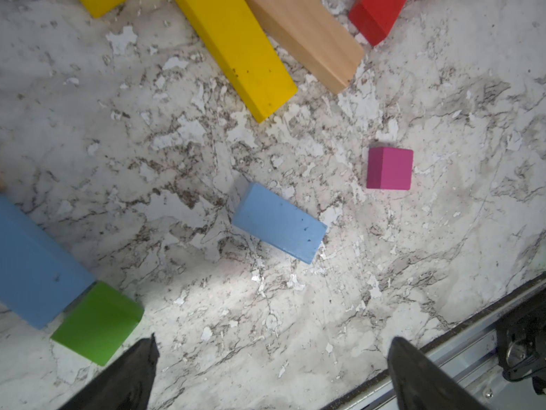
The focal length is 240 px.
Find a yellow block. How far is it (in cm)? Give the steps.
Location: (225, 23)
Edges: (217, 62), (262, 31)
Span in the image = √((262 − 217)² + (62 − 31)²) = 55 px
Real span ≈ 3.2 cm
Distance = focal length × real span / span in the image = 240 × 3.2 / 55 = 14.0 cm
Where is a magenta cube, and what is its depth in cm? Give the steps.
Location: (390, 162)
Edges: (367, 167), (412, 169)
Span in the image = √((412 − 367)² + (169 − 167)²) = 45 px
Real span ≈ 3.4 cm
Distance = focal length × real span / span in the image = 240 × 3.4 / 45 = 18.1 cm
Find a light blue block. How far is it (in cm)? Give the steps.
Location: (267, 216)
Edges: (241, 202), (320, 243)
Span in the image = √((320 − 241)² + (243 − 202)²) = 89 px
Real span ≈ 6.2 cm
Distance = focal length × real span / span in the image = 240 × 6.2 / 89 = 16.7 cm
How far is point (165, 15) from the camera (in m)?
0.136
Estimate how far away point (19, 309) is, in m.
0.116
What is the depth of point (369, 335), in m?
0.209
